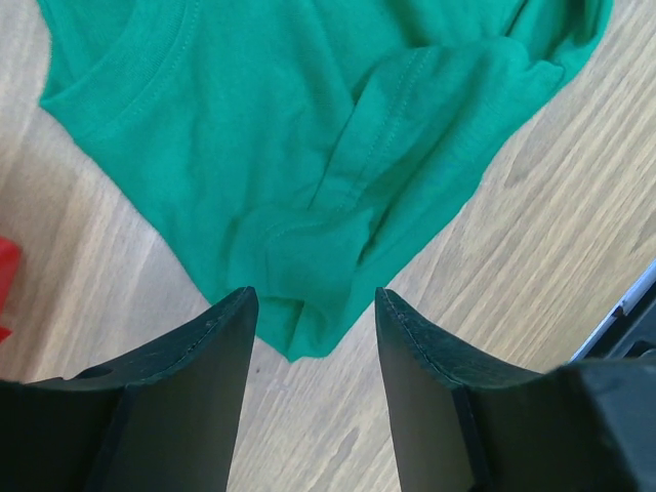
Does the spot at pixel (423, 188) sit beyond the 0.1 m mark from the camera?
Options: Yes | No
Yes

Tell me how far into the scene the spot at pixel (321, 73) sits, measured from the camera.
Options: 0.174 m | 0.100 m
0.174 m

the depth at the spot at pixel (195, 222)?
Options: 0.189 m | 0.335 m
0.189 m

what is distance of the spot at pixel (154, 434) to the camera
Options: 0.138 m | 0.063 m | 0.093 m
0.063 m

